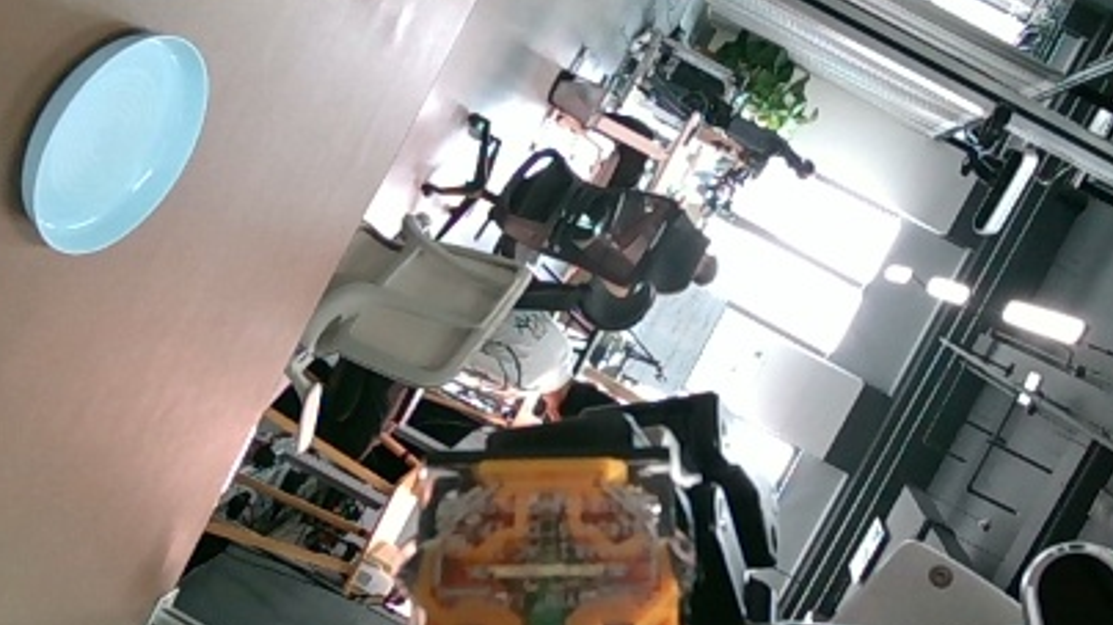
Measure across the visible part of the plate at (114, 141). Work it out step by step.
Real size ≈ 18.2 cm
Opposite edges: (45, 241), (180, 40)
Apparent size = √((180 − 45)² + (241 − 40)²) = 242 px
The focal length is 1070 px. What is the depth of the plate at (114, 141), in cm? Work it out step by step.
Distance = focal length × real size / apparent size = 1070 × 18.2 / 242 = 80.5 cm
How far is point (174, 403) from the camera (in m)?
1.203
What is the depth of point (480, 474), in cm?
16.3
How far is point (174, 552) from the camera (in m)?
1.434
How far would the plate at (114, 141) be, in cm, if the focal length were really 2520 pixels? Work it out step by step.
Distance = focal length × real size / apparent size = 2520 × 18.2 / 242 = 189.5 cm
